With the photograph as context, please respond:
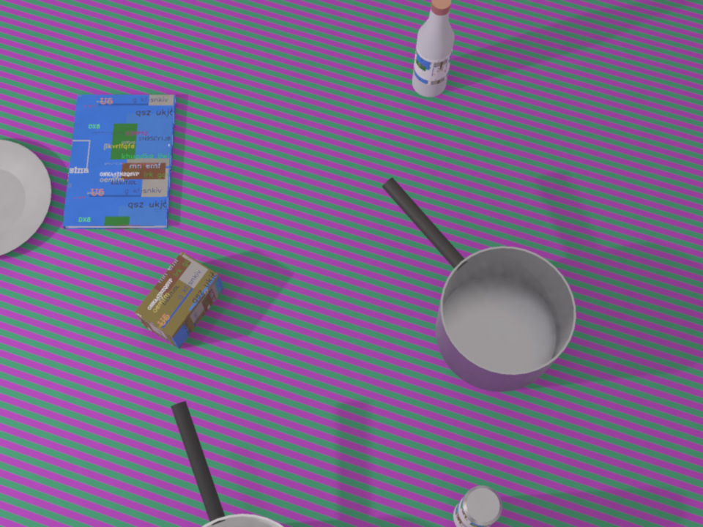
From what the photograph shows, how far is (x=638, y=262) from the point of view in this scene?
1.567 metres

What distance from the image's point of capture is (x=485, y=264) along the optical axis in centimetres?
150.3

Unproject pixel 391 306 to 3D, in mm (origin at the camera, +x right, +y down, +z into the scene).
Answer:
(64, 69, 1537)

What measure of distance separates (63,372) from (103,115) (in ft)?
1.485

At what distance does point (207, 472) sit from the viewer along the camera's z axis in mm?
1317

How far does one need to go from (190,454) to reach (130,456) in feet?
0.567

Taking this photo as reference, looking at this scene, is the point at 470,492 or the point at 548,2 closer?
the point at 470,492

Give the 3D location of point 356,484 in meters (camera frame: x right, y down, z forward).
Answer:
(0.008, 0.330, 1.433)

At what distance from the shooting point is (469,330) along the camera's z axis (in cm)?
151.8

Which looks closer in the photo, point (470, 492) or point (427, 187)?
point (470, 492)

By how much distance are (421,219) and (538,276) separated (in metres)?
0.210

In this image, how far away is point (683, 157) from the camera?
1638 millimetres

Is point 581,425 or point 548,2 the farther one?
point 548,2

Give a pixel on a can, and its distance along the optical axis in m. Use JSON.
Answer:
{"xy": [478, 508], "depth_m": 1.290}

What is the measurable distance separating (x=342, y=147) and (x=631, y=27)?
22.76 inches

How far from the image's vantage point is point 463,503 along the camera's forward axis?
1296mm

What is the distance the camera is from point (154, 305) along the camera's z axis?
146.4cm

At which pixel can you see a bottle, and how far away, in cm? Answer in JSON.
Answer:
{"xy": [433, 51], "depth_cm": 155.0}

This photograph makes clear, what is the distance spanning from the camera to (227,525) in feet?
4.452
